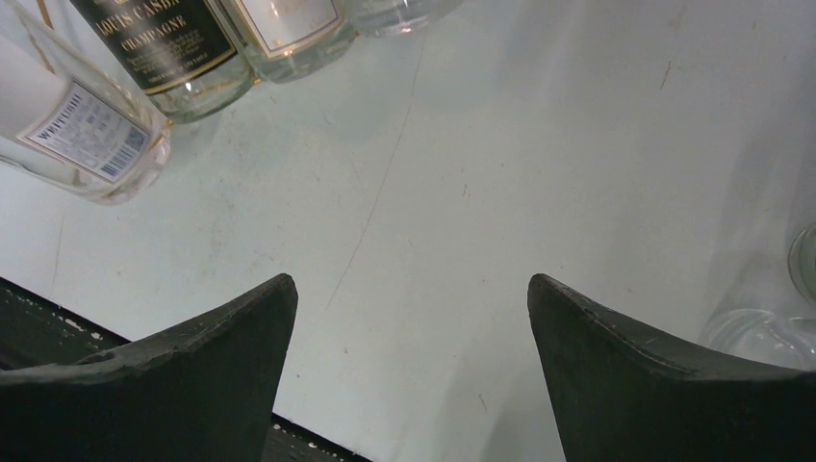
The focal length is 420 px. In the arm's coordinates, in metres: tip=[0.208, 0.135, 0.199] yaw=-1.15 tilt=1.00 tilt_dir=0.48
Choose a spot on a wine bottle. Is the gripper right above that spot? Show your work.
Wine bottle: pixel (298, 34)
Going straight down, the gripper lands at: (433, 279)
Gap right in the picture ≈ -0.087 m
Gap up in the picture ≈ 0.168 m
Picture right, in the arm's axes = (cos(yaw), sin(yaw)) = (cos(-1.15), sin(-1.15)) = (0.408, -0.913)
Picture up, in the arm's axes = (-sin(yaw), cos(yaw)) = (0.913, 0.408)
Move = gap right · picture right + gap up · picture up = -0.087 · (0.408, -0.913) + 0.168 · (0.913, 0.408) = (0.118, 0.148) m
Target = tip + move = (0.208, 0.135) + (0.118, 0.148) = (0.326, 0.283) m
Length of the move = √(0.118² + 0.148²) = 0.189 m
Lined up (within 0.02 m)? 0.189 ≥ 0.02, so no
